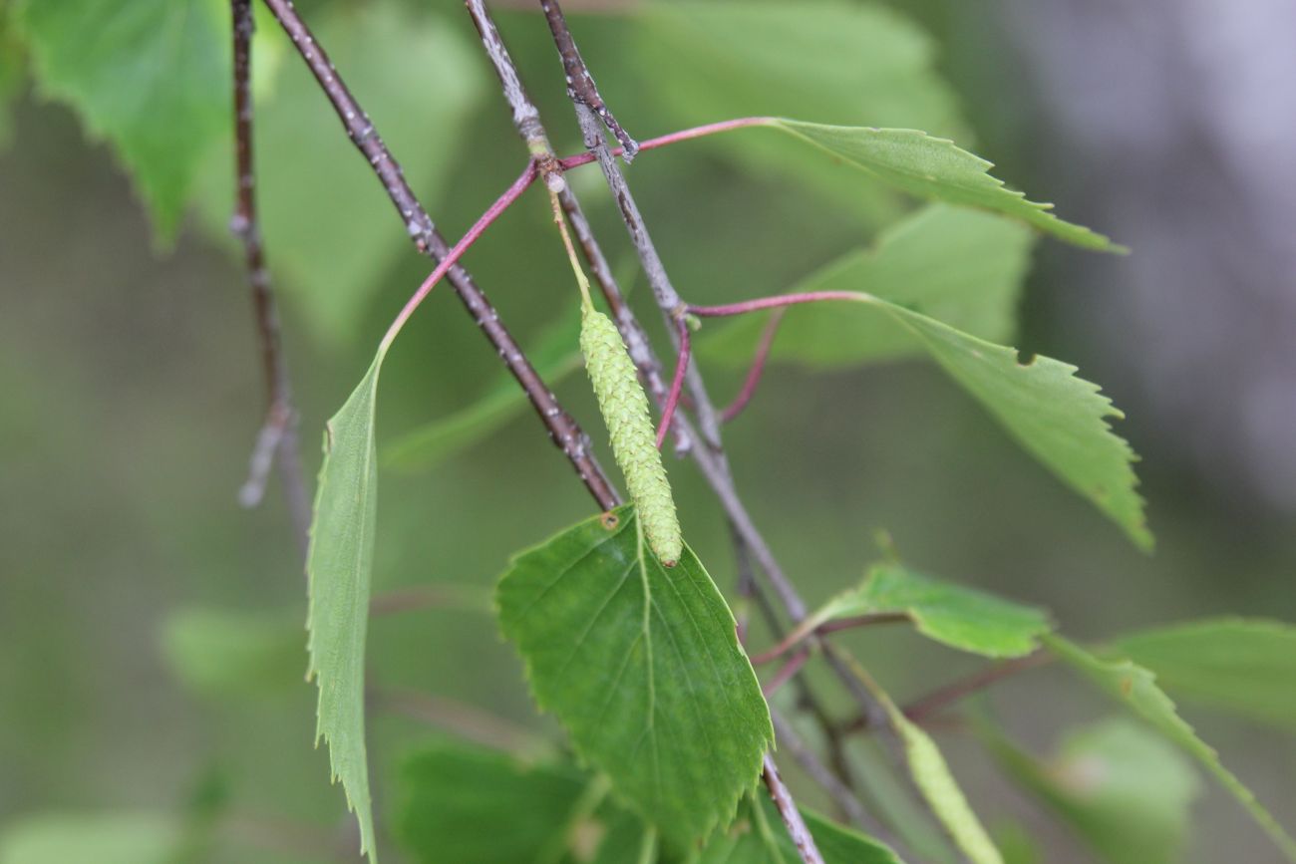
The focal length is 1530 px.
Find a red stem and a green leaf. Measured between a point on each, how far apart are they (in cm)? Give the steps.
Red stem: at (670, 138), depth ≈ 16.0 cm
Green leaf: at (937, 172), depth ≈ 15.3 cm
Offset in the image plane ≈ 2.7 cm
Depth offset = 16.0 − 15.3 = 0.7 cm
Distance = √(offset in the image plane² + depth offset²) = √(2.7² + 0.7²) = 2.8 cm
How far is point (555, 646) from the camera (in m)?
0.160
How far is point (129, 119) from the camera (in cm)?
20.7
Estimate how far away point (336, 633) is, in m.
0.142
